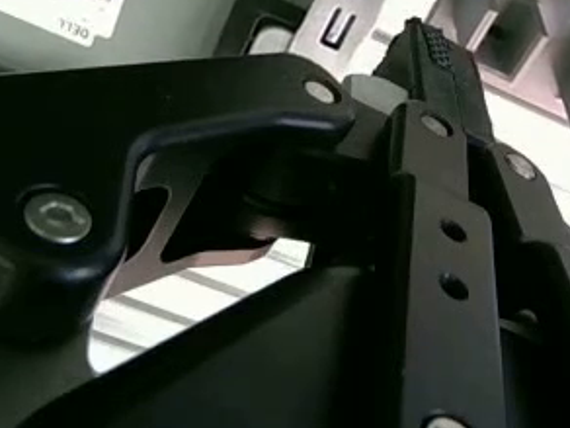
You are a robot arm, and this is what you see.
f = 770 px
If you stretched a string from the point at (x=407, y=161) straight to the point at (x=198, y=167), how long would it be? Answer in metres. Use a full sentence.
A straight line from the point at (x=407, y=161) to the point at (x=198, y=167) would be 0.028 m long.
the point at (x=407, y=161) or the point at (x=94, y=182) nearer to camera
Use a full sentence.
Comparing the point at (x=407, y=161) with the point at (x=94, y=182), the nearer to the camera is the point at (x=94, y=182).
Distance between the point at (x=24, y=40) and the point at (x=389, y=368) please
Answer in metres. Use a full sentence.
distance from the point at (x=24, y=40) to the point at (x=389, y=368) is roughly 0.179 m
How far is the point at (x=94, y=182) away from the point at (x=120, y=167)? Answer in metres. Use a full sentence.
Going straight from the point at (x=94, y=182) to the point at (x=120, y=167) covers 0.004 m.
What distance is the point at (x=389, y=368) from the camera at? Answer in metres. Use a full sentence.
Seen from the camera, the point at (x=389, y=368) lies at a depth of 0.071 m.
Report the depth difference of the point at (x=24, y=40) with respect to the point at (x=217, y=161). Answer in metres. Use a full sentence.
From the viewpoint, the point at (x=24, y=40) is farther than the point at (x=217, y=161) by approximately 0.115 m.
